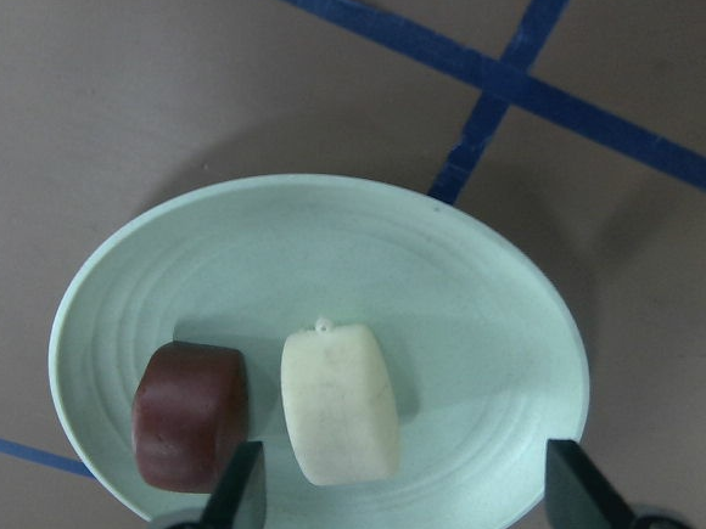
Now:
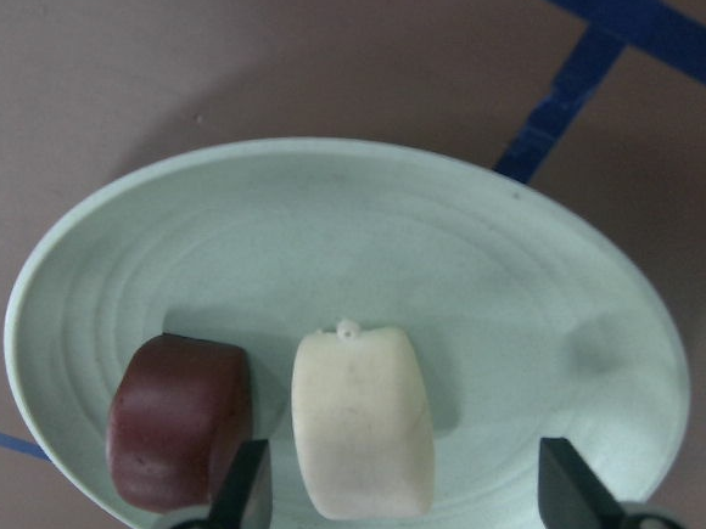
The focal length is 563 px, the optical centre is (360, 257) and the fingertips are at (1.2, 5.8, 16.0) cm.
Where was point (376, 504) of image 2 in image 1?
[352, 463]
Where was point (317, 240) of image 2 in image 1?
[297, 256]
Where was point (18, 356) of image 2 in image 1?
[59, 361]
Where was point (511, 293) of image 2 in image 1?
[450, 292]
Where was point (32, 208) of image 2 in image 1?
[72, 242]
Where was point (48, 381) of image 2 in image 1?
[79, 384]
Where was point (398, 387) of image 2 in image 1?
[364, 365]
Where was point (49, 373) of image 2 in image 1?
[80, 377]
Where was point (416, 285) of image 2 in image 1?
[376, 289]
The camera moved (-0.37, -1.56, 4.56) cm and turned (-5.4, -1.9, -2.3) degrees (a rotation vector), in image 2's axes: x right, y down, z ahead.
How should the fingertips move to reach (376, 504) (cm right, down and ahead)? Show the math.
Same point in image 1: (352, 463)
Lens distortion: small
With the camera's turn undone = (352, 463) rotated by (5.4, 1.9, 2.3) degrees = (364, 405)
Parallax in y = 405 - 504 = -99 px
Pixels from centre = 405 - 257 = 148 px
Depth = (focal length * move down - pixels from centre * move ahead) / parallax = (563 * (-1.56) - 148 * 4.56) / (-99) = (-878.28 - 674.88) / (-99) = -1553.16 / (-99) = 15.7 cm
Right of the camera = (x - centre x) * depth / focal length = (376 - 360) * 15.7 / 563 = 0.4 cm
Down from the camera = (y - centre y) * depth / focal length = (504 - 257) * 15.7 / 563 = 6.9 cm
From the fingertips = (right, down, depth) - fingertips = (0.4, 6.9, 15.7) - (1.2, 5.8, 16.0) = (-0.8, 1.1, -0.3) cm
If I closed now, would that point be between the fingertips? yes
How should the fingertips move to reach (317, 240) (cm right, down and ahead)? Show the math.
Same point in image 1: (297, 256)
Lens distortion: small
With the camera's turn undone = (297, 256) rotated by (5.4, 1.9, 2.3) degrees = (317, 201)
Parallax in y = 201 - 240 = -39 px
Pixels from centre = 201 - 257 = -56 px
Depth = (focal length * move down - pixels from centre * move ahead) / parallax = (563 * (-1.56) - (-56) * 4.56) / (-39) = (-878.28 - (-255.36)) / (-39) = -622.92 / (-39) = 16.0 cm
Right of the camera = (x - centre x) * depth / focal length = (317 - 360) * 16.0 / 563 = -1.2 cm
Down from the camera = (y - centre y) * depth / focal length = (240 - 257) * 16.0 / 563 = -0.5 cm
From the fingertips = (right, down, depth) - fingertips = (-1.2, -0.5, 16.0) - (1.2, 5.8, 16.0) = (-2.4, -6.3, 0.0) cm
If I closed now, would that point be between the fingertips? no
